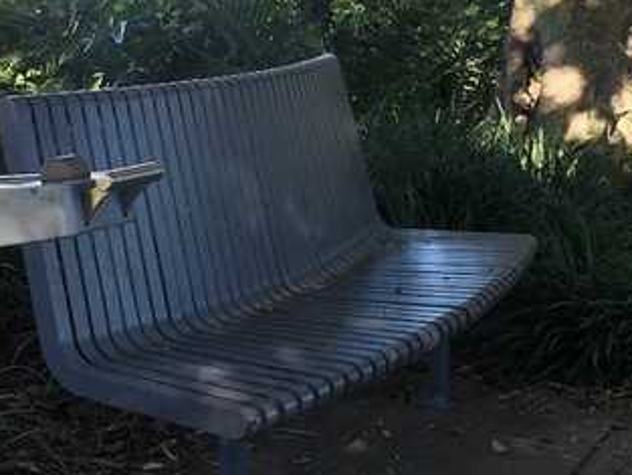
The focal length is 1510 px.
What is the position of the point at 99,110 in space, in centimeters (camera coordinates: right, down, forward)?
(-54, -32, 377)

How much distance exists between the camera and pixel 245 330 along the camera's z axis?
398 centimetres

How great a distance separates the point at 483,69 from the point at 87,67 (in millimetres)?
2985

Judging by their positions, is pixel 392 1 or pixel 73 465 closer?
pixel 73 465

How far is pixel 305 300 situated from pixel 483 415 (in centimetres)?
75

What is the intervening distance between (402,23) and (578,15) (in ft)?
8.07

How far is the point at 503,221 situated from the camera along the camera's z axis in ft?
18.9

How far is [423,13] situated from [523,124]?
2.19 meters

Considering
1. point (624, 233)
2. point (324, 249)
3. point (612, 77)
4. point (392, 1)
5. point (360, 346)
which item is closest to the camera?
point (360, 346)

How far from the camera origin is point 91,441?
4.40m

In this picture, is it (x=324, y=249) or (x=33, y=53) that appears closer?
(x=324, y=249)

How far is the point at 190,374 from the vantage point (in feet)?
11.4

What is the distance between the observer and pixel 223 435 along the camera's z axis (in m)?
3.23

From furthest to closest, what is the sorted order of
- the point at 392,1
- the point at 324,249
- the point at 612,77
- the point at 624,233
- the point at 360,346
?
1. the point at 392,1
2. the point at 612,77
3. the point at 624,233
4. the point at 324,249
5. the point at 360,346

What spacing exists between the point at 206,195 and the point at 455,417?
3.67 ft

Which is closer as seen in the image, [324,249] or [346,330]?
[346,330]

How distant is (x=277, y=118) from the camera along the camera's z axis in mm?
4590

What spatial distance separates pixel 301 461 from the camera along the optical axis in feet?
14.2

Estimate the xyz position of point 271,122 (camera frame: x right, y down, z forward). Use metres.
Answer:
(-0.13, -0.35, 4.55)

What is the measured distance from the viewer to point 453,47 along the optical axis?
921 centimetres

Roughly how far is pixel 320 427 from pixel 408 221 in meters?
1.39

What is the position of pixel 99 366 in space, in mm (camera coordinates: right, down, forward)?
(-495, 294, 3514)

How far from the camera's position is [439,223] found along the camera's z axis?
19.1 feet
